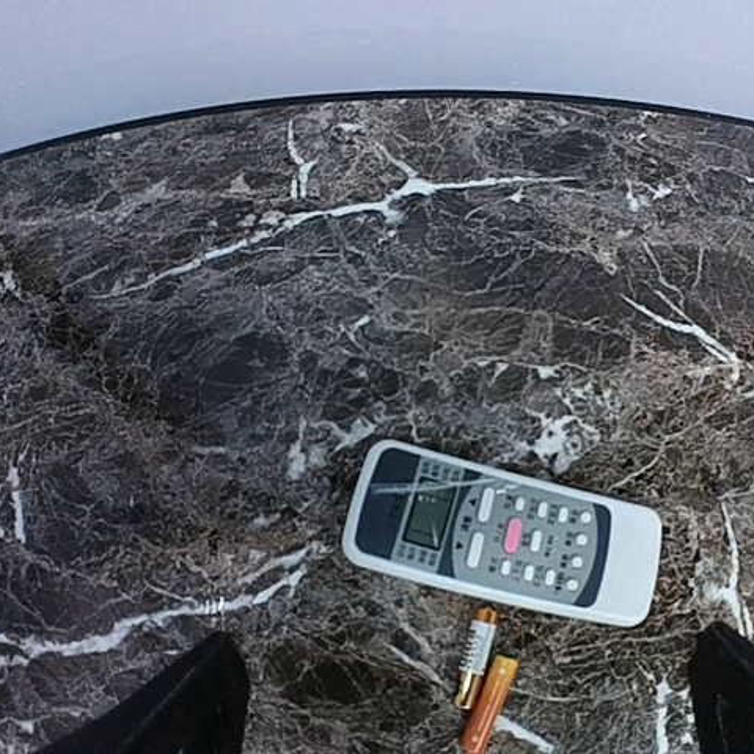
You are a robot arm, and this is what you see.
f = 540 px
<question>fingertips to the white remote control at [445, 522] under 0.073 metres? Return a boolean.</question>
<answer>False</answer>
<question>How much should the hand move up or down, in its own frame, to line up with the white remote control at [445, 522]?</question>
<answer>0.051 metres down</answer>
